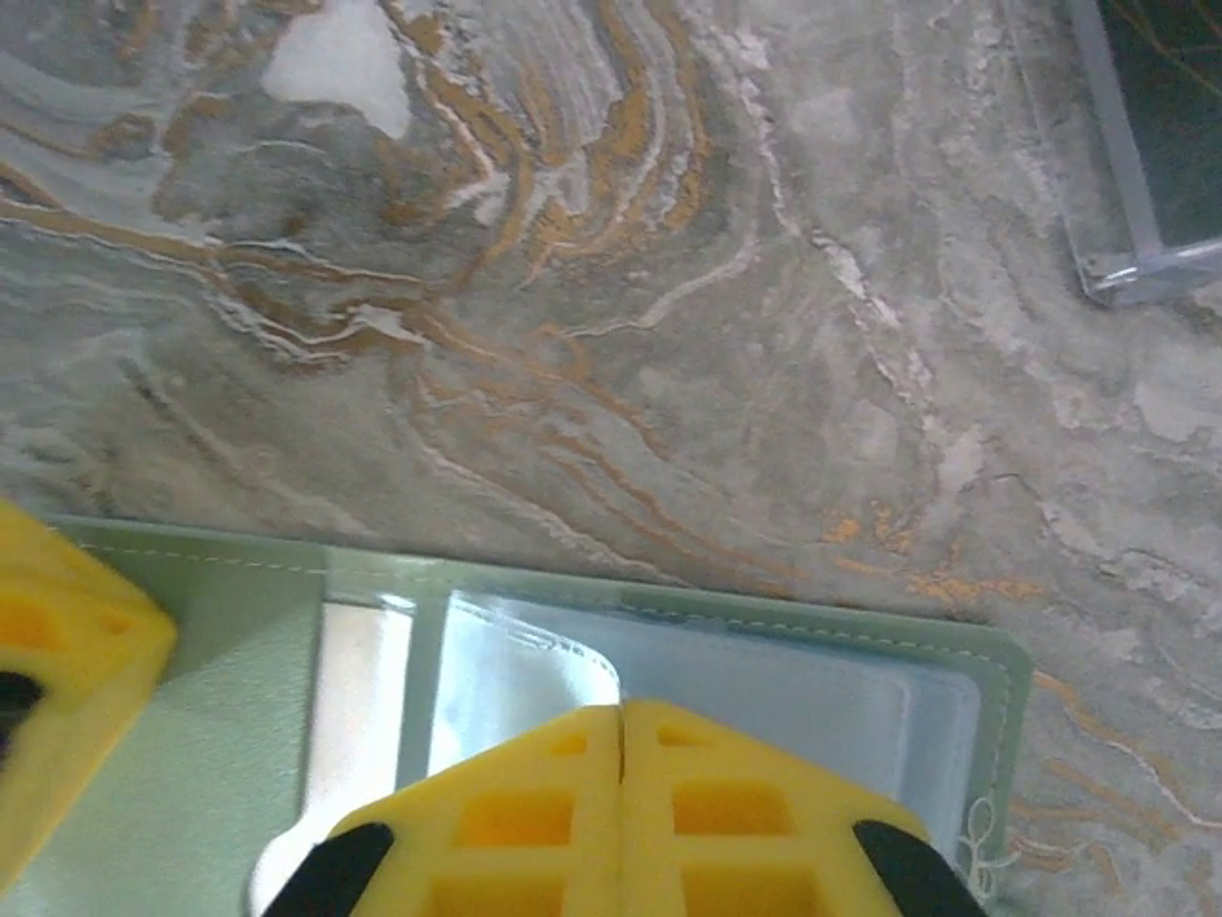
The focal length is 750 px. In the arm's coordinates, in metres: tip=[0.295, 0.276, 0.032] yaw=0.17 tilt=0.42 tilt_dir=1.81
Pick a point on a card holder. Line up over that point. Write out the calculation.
Card holder: pixel (898, 702)
Going straight down, the gripper lands at: (624, 704)
Error right in the picture ≈ 0.040 m
Error up in the picture ≈ -0.001 m
Picture right, in the arm's axes = (cos(yaw), sin(yaw)) = (cos(0.17), sin(0.17)) = (0.986, 0.169)
Picture up, in the arm's axes = (-sin(yaw), cos(yaw)) = (-0.169, 0.986)
Move = error right × picture right + error up × picture up = 0.040 × (0.986, 0.169) + (-0.001) × (-0.169, 0.986) = (0.040, 0.006) m
Goal = tip + move = (0.295, 0.276) + (0.040, 0.006) = (0.335, 0.282) m
Distance to move = √(0.040² + 0.006²) = 0.040 m
Lined up already (within 0.02 m)? 0.040 ≥ 0.02, so no
